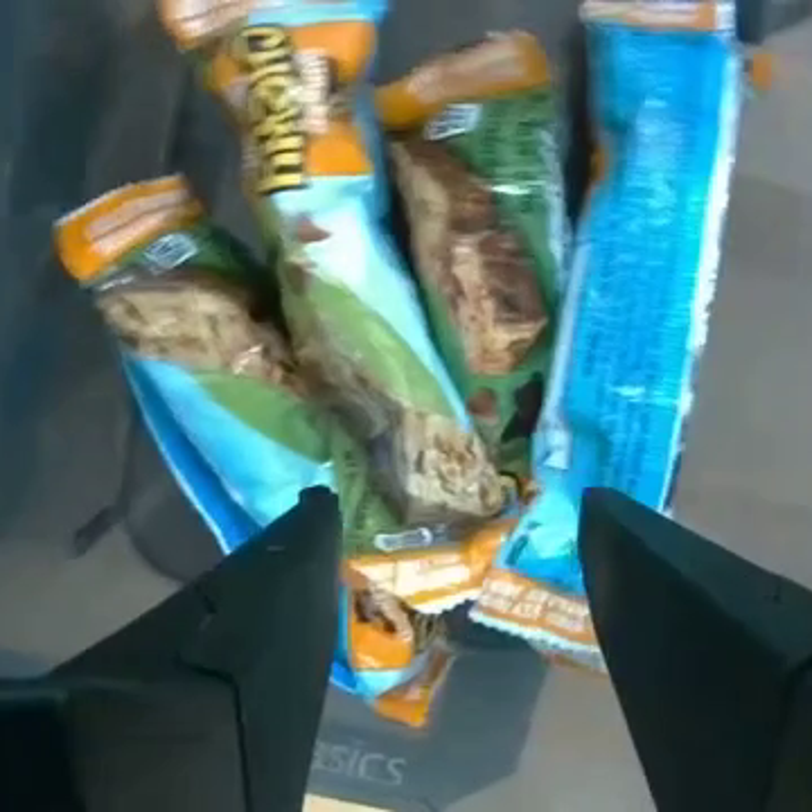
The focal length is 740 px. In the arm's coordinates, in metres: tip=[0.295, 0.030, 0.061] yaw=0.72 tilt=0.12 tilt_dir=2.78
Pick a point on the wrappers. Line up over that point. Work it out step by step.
Wrappers: pixel (368, 384)
Going straight down, the gripper lands at: (471, 450)
Gap right in the picture ≈ -0.020 m
Gap up in the picture ≈ 0.014 m
Picture right, in the arm's axes = (cos(yaw), sin(yaw)) = (cos(0.72), sin(0.72)) = (0.752, 0.659)
Picture up, in the arm's axes = (-sin(yaw), cos(yaw)) = (-0.659, 0.752)
Move = gap right · picture right + gap up · picture up = -0.020 · (0.752, 0.659) + 0.014 · (-0.659, 0.752) = (-0.024, -0.003) m
Goal = tip + move = (0.295, 0.030) + (-0.024, -0.003) = (0.271, 0.027) m
Distance to move = √((-0.024)² + (-0.003)²) = 0.024 m
Lined up before the move (within 0.02 m)? 0.024 ≥ 0.02, so no
